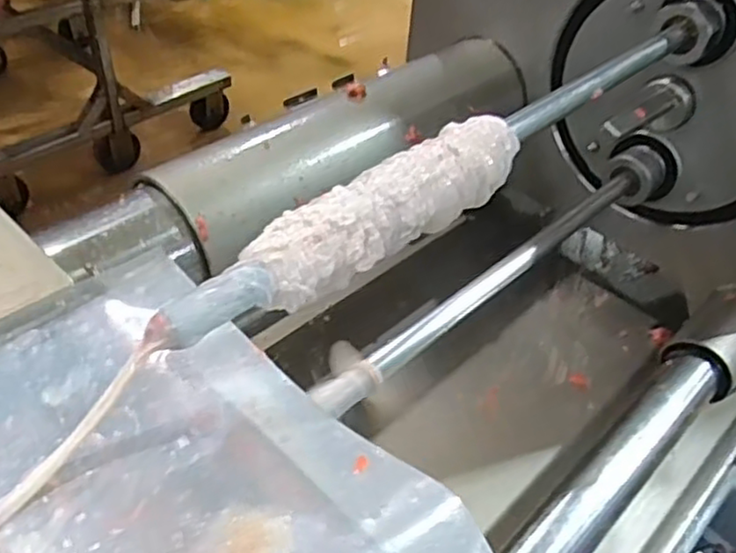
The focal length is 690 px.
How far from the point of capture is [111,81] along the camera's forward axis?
2446mm

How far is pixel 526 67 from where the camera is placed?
29.96 inches

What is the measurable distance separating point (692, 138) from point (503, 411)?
1.062 feet

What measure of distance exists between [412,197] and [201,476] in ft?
0.57

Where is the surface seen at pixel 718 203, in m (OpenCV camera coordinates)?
(0.338, -0.070, 0.667)

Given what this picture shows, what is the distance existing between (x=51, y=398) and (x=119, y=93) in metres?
2.44

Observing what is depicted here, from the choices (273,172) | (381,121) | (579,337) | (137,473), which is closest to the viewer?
(137,473)

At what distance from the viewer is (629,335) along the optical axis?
2.559 ft

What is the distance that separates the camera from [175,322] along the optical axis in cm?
29.4

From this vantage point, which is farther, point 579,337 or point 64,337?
point 579,337

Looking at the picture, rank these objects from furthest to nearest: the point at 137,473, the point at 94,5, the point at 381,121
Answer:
the point at 94,5 > the point at 381,121 > the point at 137,473

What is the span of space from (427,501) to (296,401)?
85mm

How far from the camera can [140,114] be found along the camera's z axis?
2770 mm

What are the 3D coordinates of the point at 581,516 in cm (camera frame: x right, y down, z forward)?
(15.7, 17.5, 50.7)

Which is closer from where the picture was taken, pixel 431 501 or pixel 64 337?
pixel 431 501

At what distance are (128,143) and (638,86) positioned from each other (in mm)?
2289

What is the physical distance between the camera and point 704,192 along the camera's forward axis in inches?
26.62

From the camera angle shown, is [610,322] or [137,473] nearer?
[137,473]

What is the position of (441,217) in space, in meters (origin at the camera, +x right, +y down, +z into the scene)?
(0.042, -0.033, 0.389)

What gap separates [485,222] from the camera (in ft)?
3.14

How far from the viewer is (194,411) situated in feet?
1.06

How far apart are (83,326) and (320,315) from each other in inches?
16.71

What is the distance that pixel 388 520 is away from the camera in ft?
0.96
